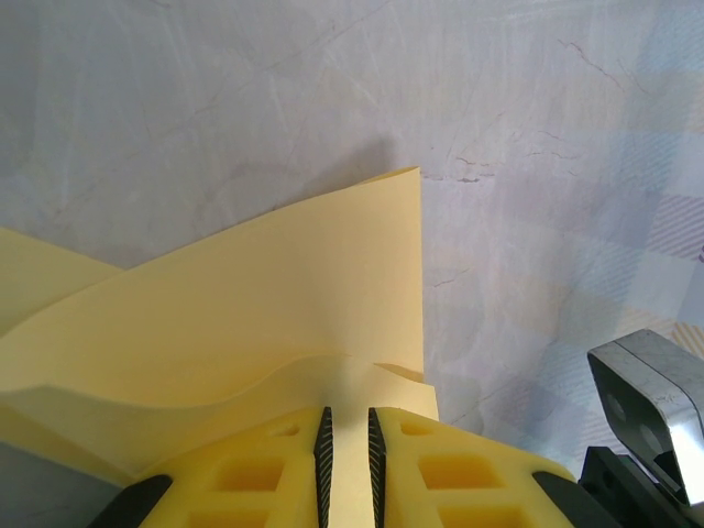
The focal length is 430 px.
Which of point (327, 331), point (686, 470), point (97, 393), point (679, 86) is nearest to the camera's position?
point (97, 393)

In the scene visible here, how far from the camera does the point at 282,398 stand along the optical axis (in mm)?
81

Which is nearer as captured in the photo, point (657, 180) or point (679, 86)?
point (679, 86)

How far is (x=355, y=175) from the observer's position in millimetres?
81

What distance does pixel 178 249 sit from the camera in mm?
61

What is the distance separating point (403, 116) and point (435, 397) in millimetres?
79

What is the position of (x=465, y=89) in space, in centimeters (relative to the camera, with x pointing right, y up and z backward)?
(2.7, 4.0, -9.8)

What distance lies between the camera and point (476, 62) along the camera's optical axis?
0.323 feet

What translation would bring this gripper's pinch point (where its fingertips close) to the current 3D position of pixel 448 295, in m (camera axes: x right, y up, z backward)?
(0.027, 0.027, -0.025)

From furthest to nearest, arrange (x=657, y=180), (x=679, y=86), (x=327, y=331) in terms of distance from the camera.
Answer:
(x=657, y=180), (x=679, y=86), (x=327, y=331)

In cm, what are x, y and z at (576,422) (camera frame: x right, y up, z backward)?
(15.5, -10.5, -28.7)

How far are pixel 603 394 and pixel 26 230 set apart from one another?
0.591 ft

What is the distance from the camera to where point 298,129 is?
0.069 meters

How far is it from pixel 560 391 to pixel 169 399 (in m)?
0.225

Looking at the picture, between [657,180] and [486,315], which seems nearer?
[486,315]

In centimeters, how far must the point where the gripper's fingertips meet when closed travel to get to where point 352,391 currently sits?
0.8

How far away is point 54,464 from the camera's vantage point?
0.186 feet

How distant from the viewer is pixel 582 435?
0.313 m

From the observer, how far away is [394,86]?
82 mm

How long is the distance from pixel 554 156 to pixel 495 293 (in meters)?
0.050

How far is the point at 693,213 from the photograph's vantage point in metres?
0.404

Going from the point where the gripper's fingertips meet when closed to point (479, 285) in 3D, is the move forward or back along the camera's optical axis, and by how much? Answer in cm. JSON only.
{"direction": "forward", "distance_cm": 3.7}

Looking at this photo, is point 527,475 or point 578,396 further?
point 578,396

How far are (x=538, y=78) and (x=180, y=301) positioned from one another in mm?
114

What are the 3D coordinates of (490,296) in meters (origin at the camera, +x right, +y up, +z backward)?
(0.046, -0.010, -0.137)

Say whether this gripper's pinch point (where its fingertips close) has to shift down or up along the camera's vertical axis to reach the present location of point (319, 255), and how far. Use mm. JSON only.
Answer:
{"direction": "up", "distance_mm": 37}

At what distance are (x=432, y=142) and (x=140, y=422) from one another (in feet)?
0.253
